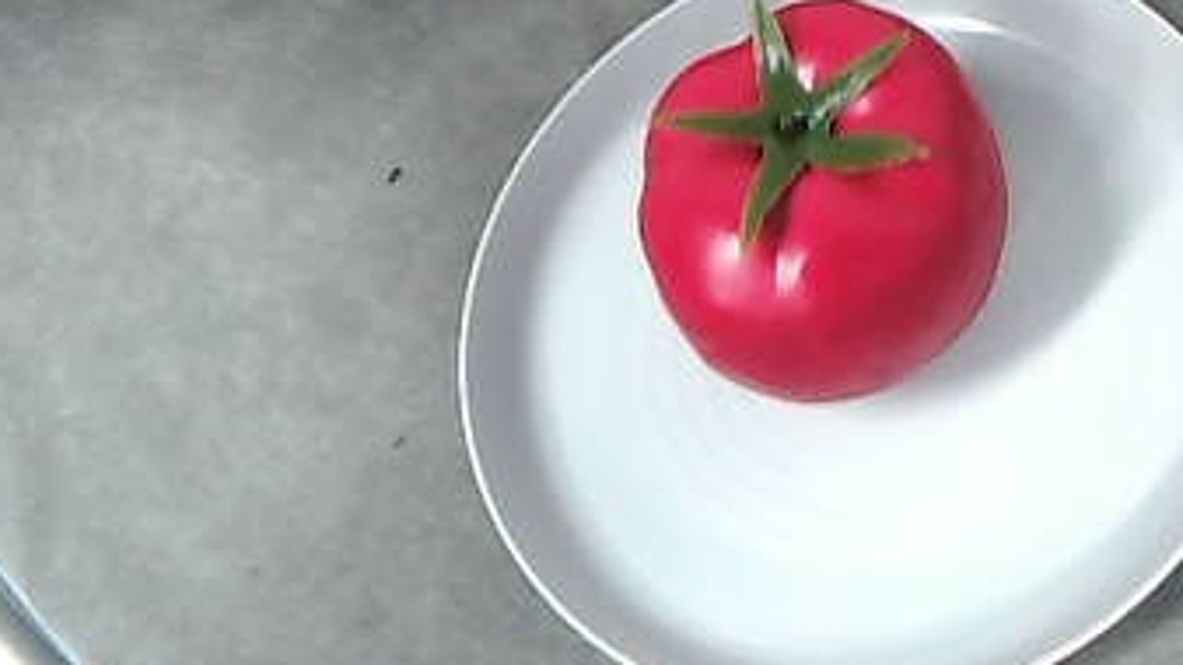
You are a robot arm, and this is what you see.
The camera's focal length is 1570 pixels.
need width of the tomato at (820, 201)
(in cm) Roughly is fine. Write numbers in words. -> Seven centimetres.
Work out how far the tomato at (820, 201) is from the camera's viewpoint. (in cm) Roughly is fine. Write numbers in words. -> Thirty-one centimetres.
Can you estimate how wide the white plate at (890, 551) actually is (cm)? Roughly is fine. Write numbers in words. -> Eighteen centimetres.
